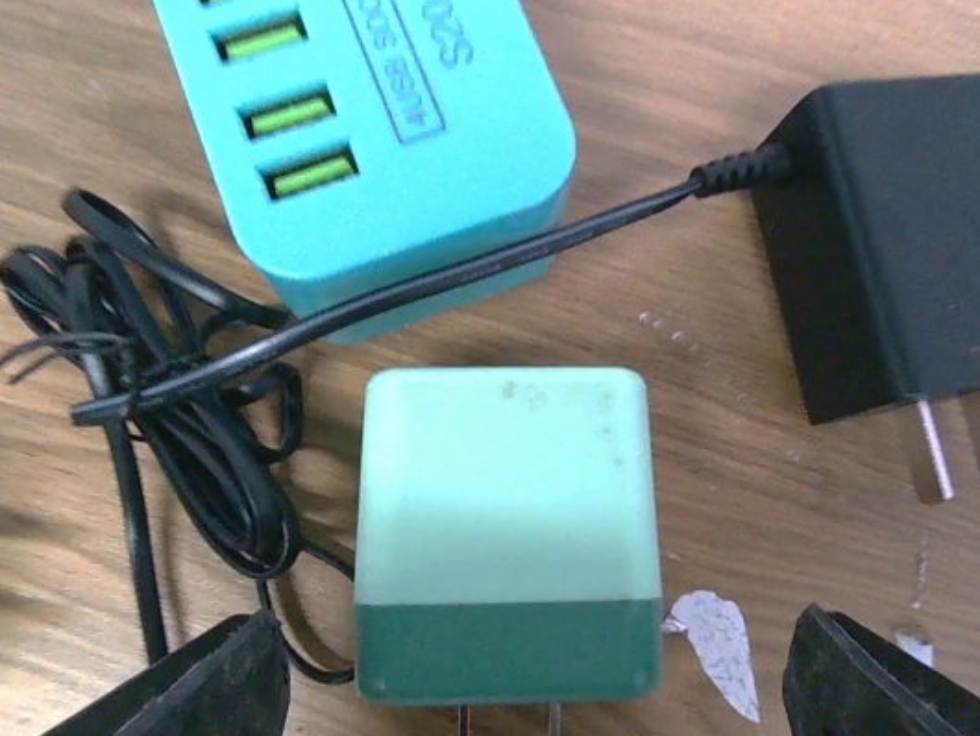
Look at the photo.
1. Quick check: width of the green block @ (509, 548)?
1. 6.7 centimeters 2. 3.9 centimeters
2. 3.9 centimeters
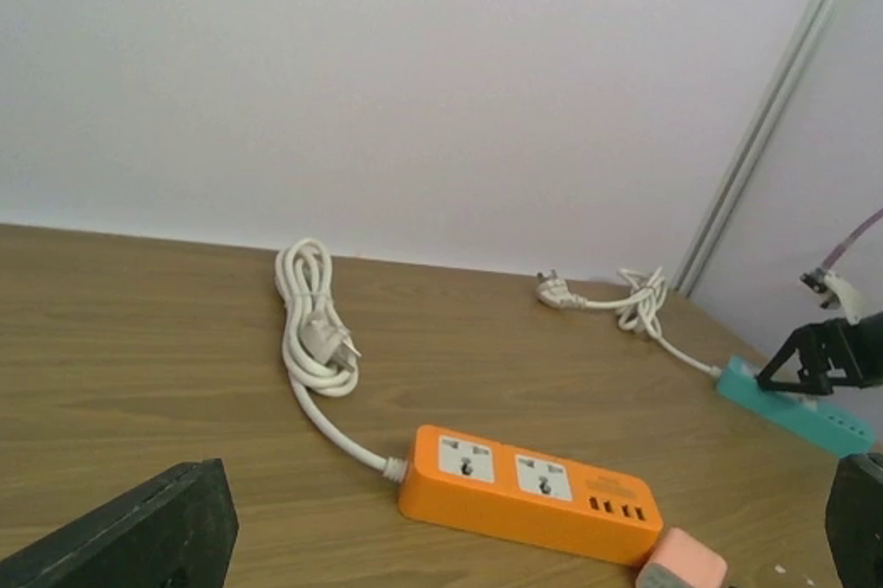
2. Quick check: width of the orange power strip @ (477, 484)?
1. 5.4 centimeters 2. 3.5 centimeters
1. 5.4 centimeters
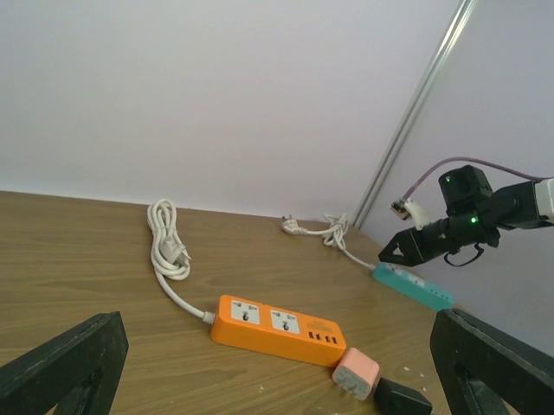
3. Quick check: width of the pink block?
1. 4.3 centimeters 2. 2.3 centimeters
1. 4.3 centimeters
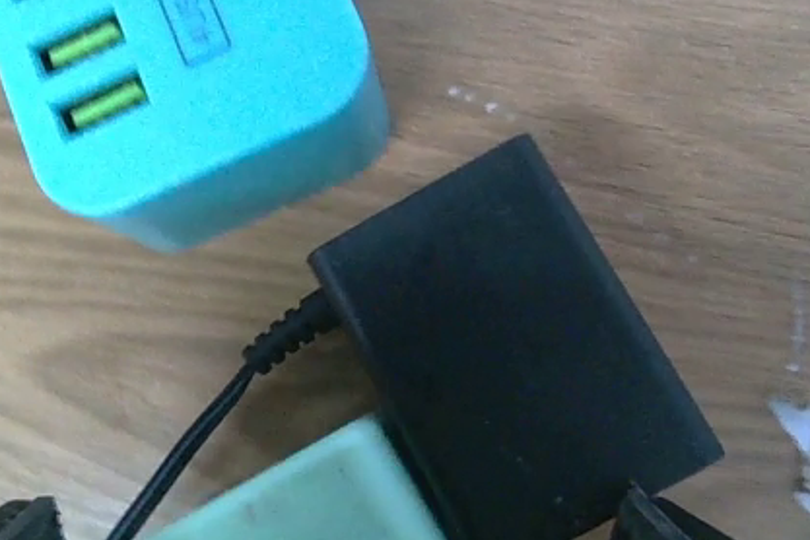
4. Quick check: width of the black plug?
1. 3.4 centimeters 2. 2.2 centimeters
1. 3.4 centimeters
